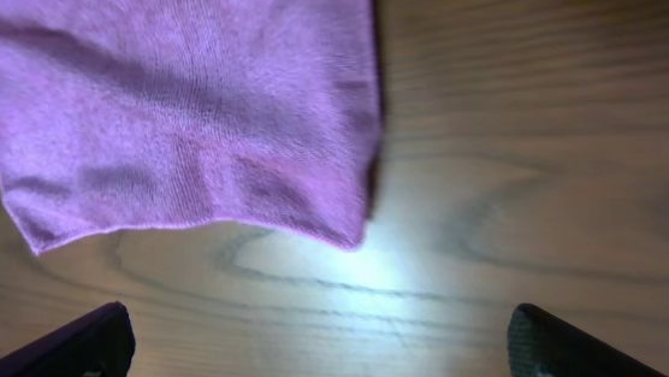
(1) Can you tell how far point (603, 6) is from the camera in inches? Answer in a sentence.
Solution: Its depth is about 6.1 in.
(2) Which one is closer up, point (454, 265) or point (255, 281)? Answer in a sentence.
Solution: Point (454, 265) is the nearer one.
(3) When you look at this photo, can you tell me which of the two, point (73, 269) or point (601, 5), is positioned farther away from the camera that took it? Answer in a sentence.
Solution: It would be point (73, 269).
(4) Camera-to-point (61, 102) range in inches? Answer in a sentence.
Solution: Its depth is about 9.4 in.
